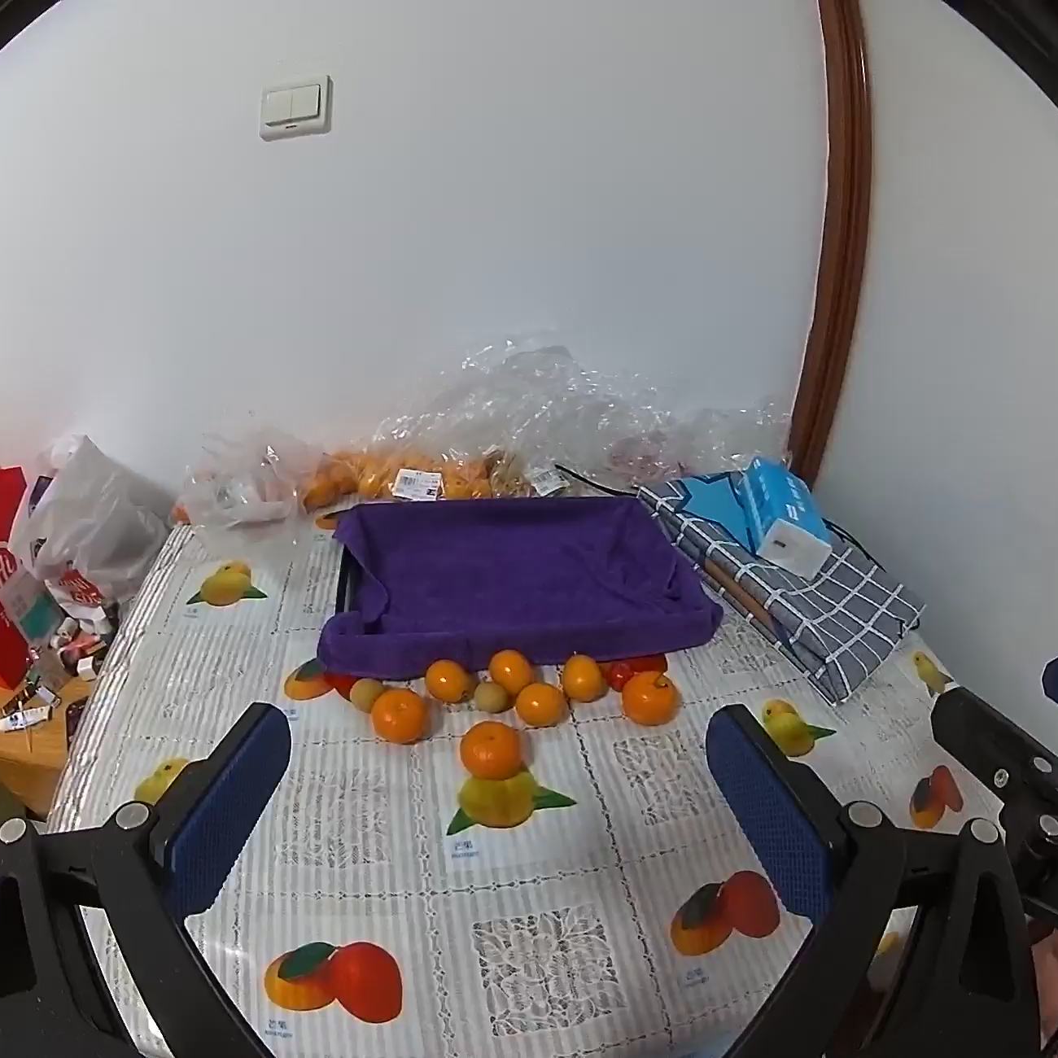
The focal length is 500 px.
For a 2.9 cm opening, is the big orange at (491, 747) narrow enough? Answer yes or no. No
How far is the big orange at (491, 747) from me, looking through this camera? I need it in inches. 12.3
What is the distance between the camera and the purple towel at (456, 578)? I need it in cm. 48.9
